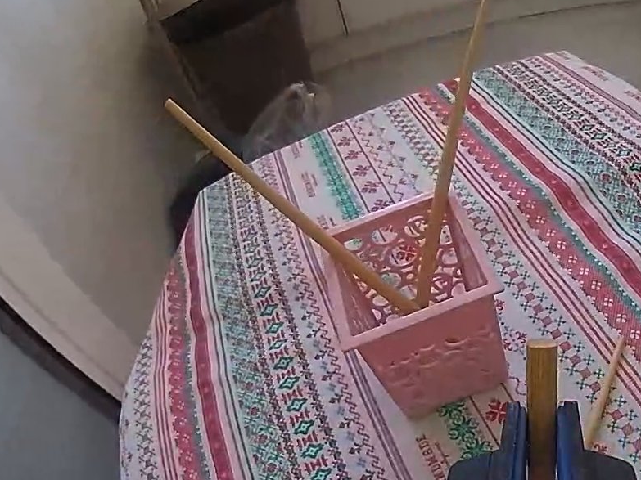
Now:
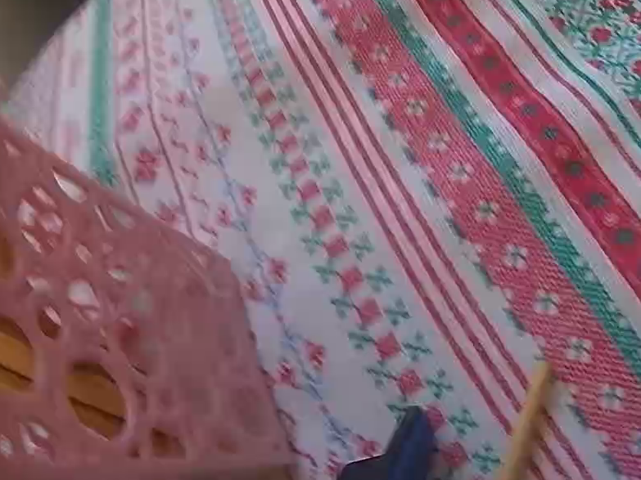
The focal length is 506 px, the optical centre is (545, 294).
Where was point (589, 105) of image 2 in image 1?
[634, 247]
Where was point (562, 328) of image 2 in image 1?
[627, 326]
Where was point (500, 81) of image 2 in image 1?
[596, 237]
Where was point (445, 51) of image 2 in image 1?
[571, 222]
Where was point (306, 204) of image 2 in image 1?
[512, 279]
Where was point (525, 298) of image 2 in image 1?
[612, 316]
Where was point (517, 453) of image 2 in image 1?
[612, 371]
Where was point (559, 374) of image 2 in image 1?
[627, 342]
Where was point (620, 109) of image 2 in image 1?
out of view
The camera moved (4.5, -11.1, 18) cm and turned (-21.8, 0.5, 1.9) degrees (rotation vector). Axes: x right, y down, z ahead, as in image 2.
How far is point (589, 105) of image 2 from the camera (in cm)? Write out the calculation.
Match in image 1: (634, 247)
Lens distortion: too large to triangulate
Depth by eye: about 14.2 cm
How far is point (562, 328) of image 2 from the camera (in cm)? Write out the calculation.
Match in image 1: (627, 326)
Lens distortion: small
With the camera's turn undone = (627, 326) rotated by (21.8, -0.5, -1.9) degrees = (624, 125)
Parallax in y = 125 - 328 = -203 px
Pixels from centre = 125 - 294 = -169 px
Depth = (focal length * move down - pixels from centre * move ahead) / parallax = (506 * (-11.1) - (-169) * 18) / (-203) = (-5616.6 - (-3042)) / (-203) = -2574.6 / (-203) = 12.7 cm
